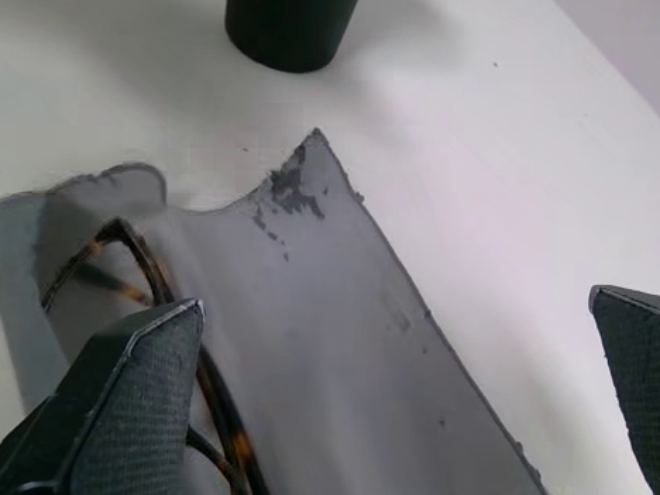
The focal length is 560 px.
Input: Check the photo: how much farther is point x=257, y=470 than point x=138, y=451?
1) 3 in 2) 2 in 3) 1 in
Output: 1
Input: Check the photo: how much farther is point x=248, y=50 than point x=79, y=426?
1) 9 in 2) 5 in
Output: 1
Input: Check the photo: how much farther is point x=305, y=62 than point x=322, y=436?
1) 2 in 2) 5 in
Output: 2
Input: If I'm looking through this camera, how far away is point x=224, y=415?
1) 6 in 2) 14 in
Output: 1
Input: How long would a straight line from point x=79, y=426 to point x=248, y=50 be?
1) 5 in 2) 10 in 3) 3 in
Output: 2
